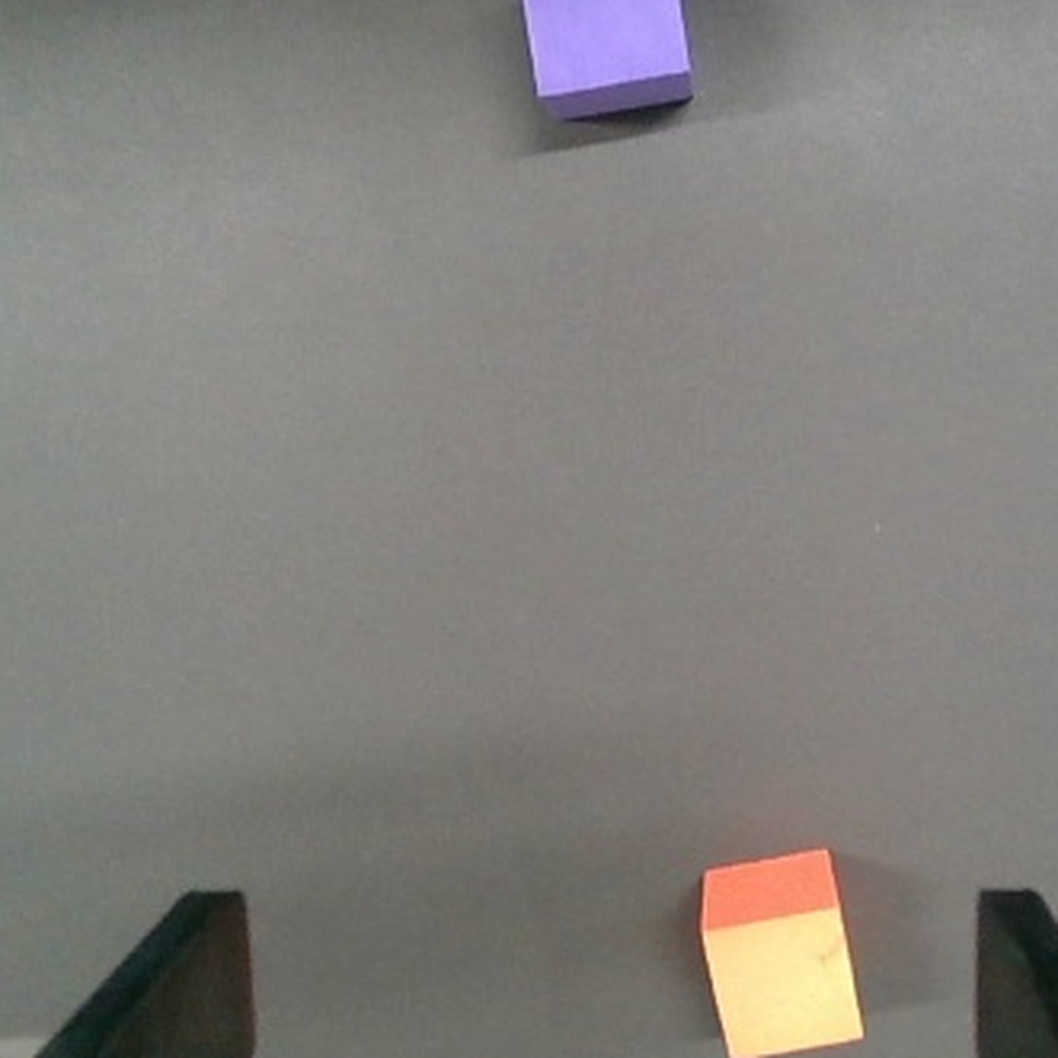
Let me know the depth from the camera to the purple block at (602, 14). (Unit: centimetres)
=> Roughly 49.4 centimetres.
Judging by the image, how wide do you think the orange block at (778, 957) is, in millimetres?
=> Roughly 63 millimetres.
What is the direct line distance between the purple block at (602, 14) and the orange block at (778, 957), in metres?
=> Roughly 0.405 metres.
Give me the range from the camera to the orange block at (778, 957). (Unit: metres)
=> Roughly 0.542 metres.
